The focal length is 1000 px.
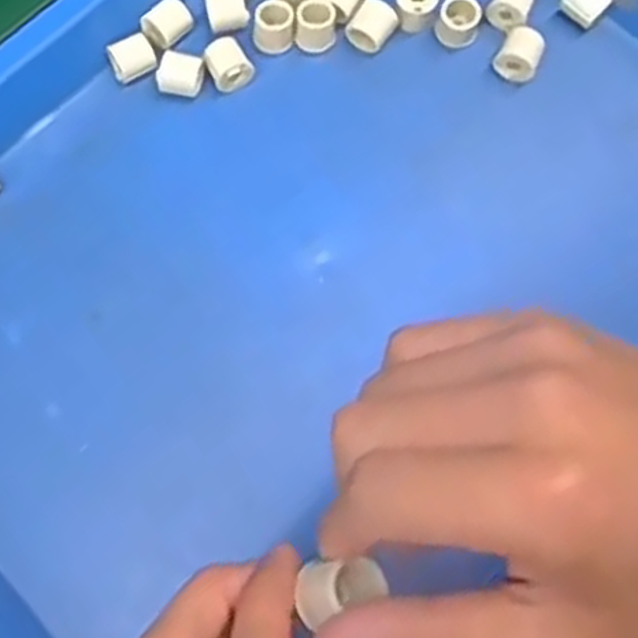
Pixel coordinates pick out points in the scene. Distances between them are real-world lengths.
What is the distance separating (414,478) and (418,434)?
12 mm

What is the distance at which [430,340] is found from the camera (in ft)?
0.976

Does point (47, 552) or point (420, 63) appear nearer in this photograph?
point (47, 552)

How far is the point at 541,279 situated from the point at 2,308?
246 mm

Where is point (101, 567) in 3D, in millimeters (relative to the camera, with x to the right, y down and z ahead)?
(-90, 101, 420)

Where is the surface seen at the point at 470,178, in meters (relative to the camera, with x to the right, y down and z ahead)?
(0.071, -0.067, 0.471)

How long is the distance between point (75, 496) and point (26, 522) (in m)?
0.023

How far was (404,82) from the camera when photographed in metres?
0.479

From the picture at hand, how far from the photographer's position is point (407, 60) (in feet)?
1.583

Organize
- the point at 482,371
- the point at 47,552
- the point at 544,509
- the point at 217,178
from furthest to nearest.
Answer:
the point at 217,178, the point at 47,552, the point at 482,371, the point at 544,509

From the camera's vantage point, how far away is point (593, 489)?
239 millimetres

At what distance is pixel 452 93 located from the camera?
480 mm

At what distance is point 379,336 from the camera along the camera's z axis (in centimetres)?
44.8

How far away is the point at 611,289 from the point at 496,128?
0.091m

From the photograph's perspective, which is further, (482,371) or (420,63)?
(420,63)

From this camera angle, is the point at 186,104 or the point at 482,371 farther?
the point at 186,104

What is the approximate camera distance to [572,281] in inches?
18.26

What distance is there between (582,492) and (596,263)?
246mm

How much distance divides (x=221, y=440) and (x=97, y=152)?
0.483 ft

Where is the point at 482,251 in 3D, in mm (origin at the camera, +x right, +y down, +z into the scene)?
(74, -32, 464)

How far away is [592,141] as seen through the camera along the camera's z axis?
1.574 feet

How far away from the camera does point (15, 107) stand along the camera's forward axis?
18.09 inches

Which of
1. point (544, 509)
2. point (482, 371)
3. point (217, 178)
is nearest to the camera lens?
point (544, 509)
